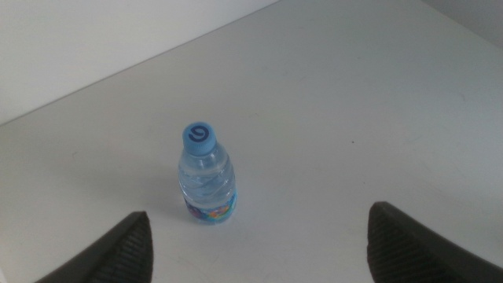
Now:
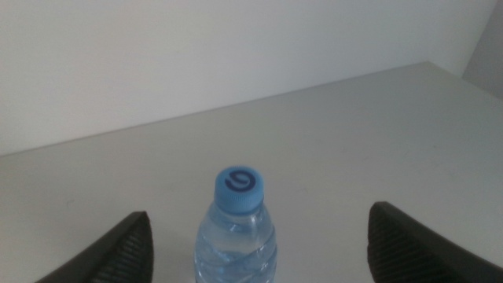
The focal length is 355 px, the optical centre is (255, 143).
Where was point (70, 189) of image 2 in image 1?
[70, 144]
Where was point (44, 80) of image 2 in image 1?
[21, 57]
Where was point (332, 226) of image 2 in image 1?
[278, 142]
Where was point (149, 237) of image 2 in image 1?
on the gripper
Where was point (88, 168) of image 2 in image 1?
[79, 124]
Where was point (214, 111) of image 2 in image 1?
[174, 53]
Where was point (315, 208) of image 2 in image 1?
[265, 129]
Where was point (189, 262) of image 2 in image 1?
[175, 184]
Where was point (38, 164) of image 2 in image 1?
[37, 127]
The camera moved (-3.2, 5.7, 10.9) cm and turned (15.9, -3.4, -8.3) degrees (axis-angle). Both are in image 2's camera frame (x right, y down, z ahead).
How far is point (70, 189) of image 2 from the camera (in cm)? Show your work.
Same point in image 1: (70, 144)
Lens distortion: small
With the camera's turn undone = (70, 144) rotated by (-15.9, 3.4, 8.3) degrees = (86, 217)
Disparity in y = 217 - 189 = 28 px
Pixels from centre = 217 - 143 = 74 px
Depth = (focal length · move down - pixels from centre · move ahead) / disparity = (355 · 5.7 - 74 · 10.9) / 28 = (2023.5 - 806.6) / 28 = 1216.9 / 28 = 43.5 cm
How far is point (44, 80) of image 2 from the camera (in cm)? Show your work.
Same point in image 1: (21, 57)
Lens distortion: small
With the camera's turn undone = (21, 57) rotated by (-15.9, 3.4, 8.3) degrees = (65, 129)
Disparity in y = 129 - 80 = 49 px
Pixels from centre = 129 - 143 = -14 px
Depth = (focal length · move down - pixels from centre · move ahead) / disparity = (355 · 5.7 - (-14) · 10.9) / 49 = (2023.5 - (-152.6)) / 49 = 2176.1 / 49 = 44.4 cm
